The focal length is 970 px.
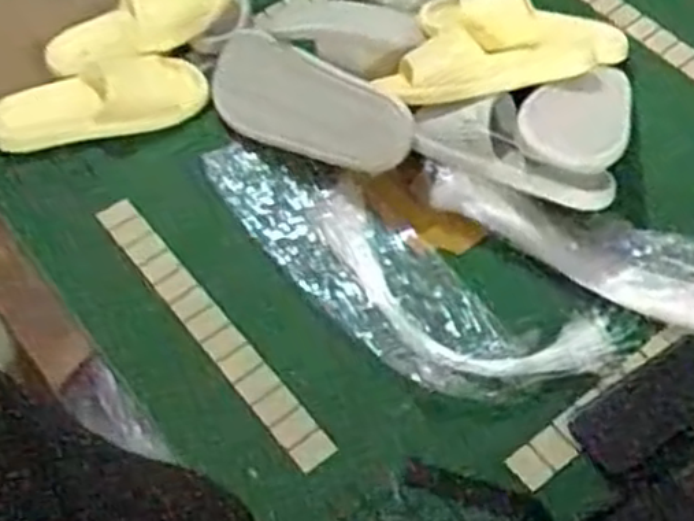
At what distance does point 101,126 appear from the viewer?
3.559 feet

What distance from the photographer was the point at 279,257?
39.76 inches

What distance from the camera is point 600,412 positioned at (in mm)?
900

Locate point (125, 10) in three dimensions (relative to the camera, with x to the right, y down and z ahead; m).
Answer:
(-0.257, -0.290, 1.135)

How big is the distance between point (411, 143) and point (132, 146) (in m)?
0.316

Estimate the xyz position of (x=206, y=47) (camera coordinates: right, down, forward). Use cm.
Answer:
(-16.1, -24.4, 111.6)

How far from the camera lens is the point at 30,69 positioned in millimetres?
1148

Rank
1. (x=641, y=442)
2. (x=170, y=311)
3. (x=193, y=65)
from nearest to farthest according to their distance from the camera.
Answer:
(x=641, y=442)
(x=170, y=311)
(x=193, y=65)

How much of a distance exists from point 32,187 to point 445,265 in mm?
475

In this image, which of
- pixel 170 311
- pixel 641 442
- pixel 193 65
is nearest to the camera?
pixel 641 442

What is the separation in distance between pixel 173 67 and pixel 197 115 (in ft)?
0.251

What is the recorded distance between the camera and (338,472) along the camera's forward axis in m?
0.901

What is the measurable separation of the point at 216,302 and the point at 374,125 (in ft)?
0.827

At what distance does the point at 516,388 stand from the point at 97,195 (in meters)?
0.509

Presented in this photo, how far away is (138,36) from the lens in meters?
1.113

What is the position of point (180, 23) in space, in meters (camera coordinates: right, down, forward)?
(-0.189, -0.267, 1.105)

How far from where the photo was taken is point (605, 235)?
0.966m

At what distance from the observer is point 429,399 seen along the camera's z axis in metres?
0.914

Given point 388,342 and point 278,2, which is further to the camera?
point 278,2

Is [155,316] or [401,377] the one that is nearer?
[401,377]

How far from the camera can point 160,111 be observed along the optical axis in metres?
1.090

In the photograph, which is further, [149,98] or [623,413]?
[149,98]

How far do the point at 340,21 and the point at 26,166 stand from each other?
1.277 feet
